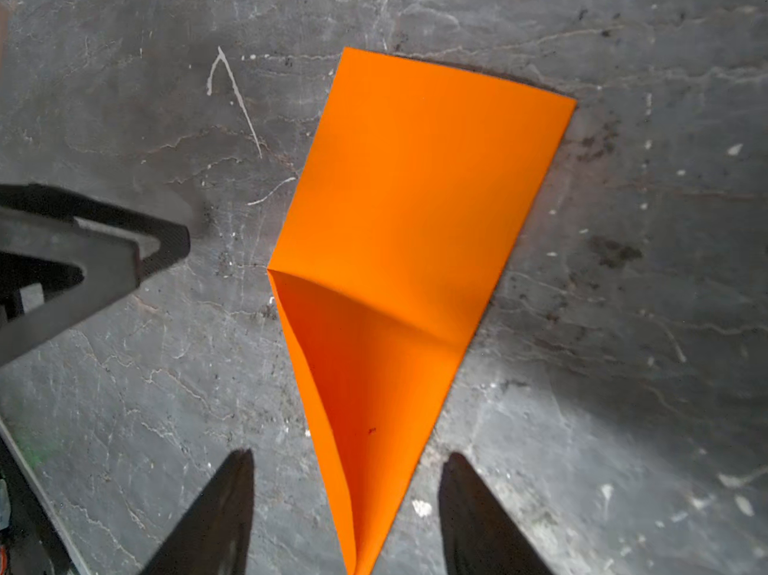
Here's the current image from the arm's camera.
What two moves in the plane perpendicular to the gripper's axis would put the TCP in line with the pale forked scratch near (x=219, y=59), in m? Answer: The gripper should go 0.068 metres left and 0.074 metres up.
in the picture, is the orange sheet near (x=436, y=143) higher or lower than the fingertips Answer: In the picture, the orange sheet near (x=436, y=143) appears higher than the fingertips.
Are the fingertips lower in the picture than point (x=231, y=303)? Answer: Yes.
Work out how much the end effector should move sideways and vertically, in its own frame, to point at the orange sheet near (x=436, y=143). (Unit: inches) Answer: The alignment correction needed for the orange sheet near (x=436, y=143) in the end effector's frame is 1.5 inches right and 2.0 inches up.
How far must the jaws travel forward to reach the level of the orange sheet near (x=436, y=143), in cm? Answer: Approx. 9.4 centimetres.
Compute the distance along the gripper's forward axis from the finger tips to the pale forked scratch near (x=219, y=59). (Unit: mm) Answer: 180 millimetres in the pointing direction.
